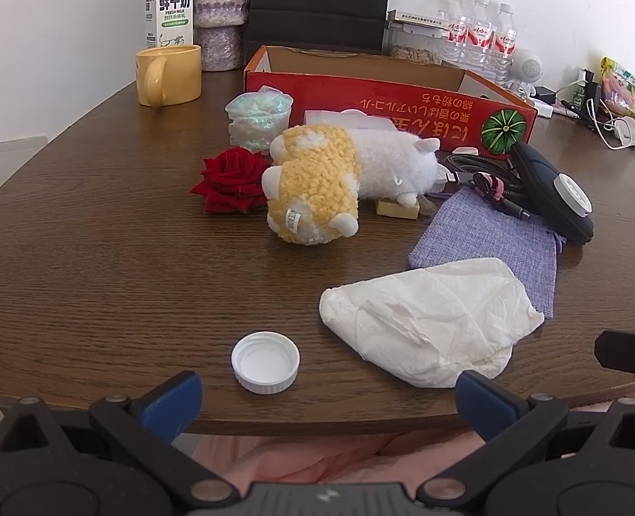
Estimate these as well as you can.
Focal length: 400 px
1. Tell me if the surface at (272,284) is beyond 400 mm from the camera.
no
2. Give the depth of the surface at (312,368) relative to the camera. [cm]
18.0 cm
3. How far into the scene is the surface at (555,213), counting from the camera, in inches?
10.9 in
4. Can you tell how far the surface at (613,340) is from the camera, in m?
0.147 m
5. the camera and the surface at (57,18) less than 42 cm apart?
no
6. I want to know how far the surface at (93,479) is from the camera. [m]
0.053 m
